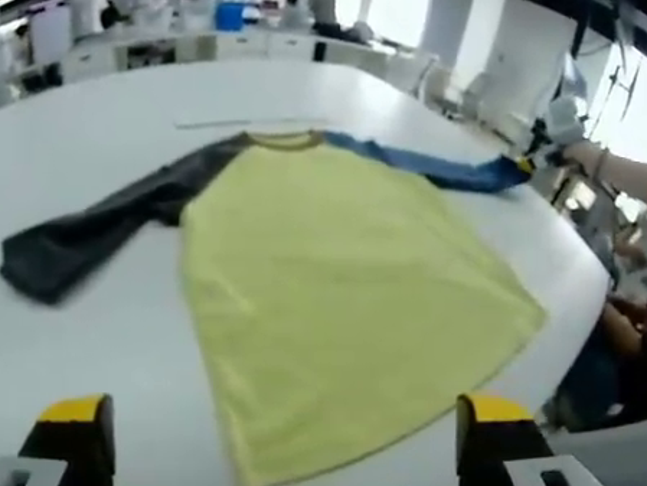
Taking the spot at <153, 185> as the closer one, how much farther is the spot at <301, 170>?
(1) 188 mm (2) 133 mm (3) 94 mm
3
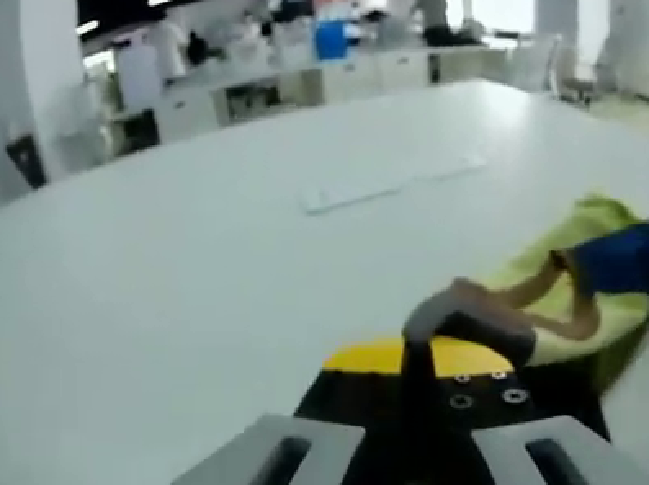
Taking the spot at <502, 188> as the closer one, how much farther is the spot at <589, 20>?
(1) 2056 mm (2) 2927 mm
1
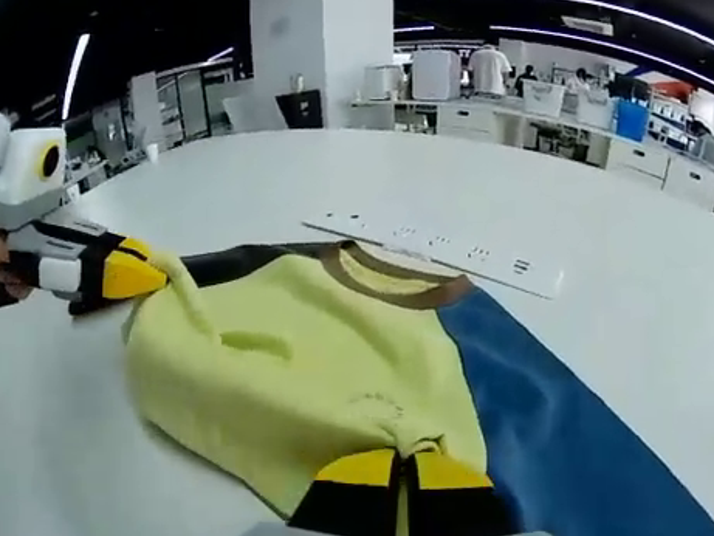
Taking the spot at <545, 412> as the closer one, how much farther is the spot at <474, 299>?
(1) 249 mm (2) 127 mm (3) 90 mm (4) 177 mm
3
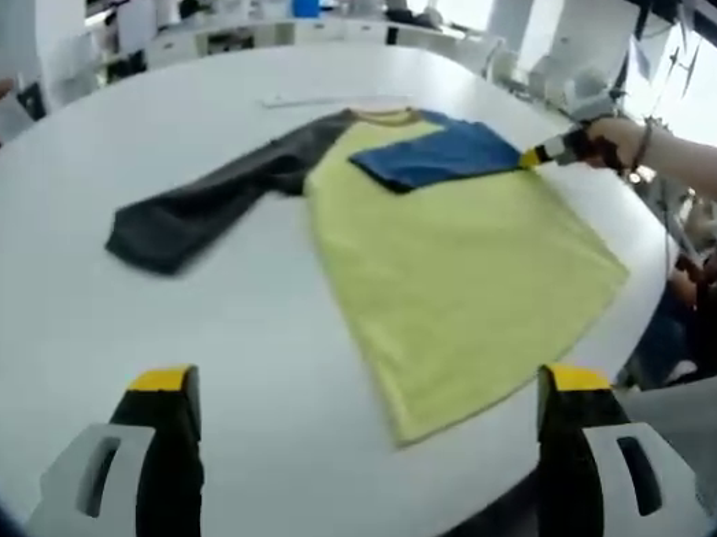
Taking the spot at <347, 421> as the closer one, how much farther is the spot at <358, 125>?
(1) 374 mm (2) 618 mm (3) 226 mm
3
